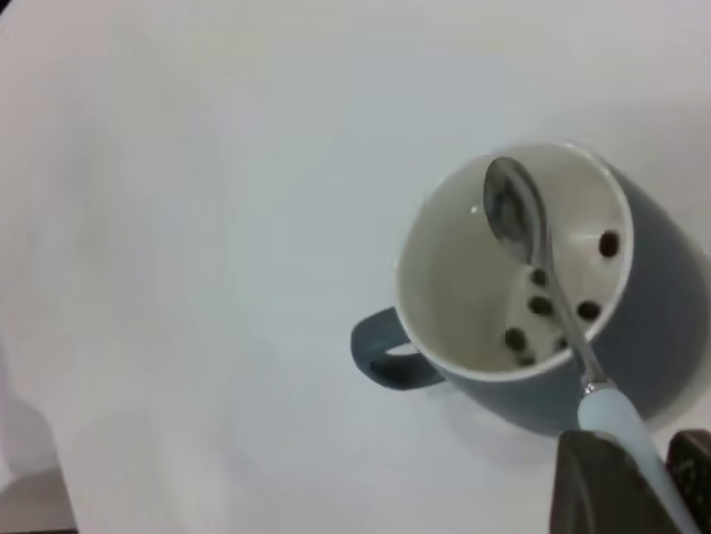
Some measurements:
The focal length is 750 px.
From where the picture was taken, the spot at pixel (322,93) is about 0.425 m away.
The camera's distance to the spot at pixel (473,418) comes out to 0.313 m.
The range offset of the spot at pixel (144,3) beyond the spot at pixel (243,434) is 0.186 m.
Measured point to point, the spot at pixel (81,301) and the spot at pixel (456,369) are 0.343 m apart.
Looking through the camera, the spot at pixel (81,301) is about 0.500 m away.
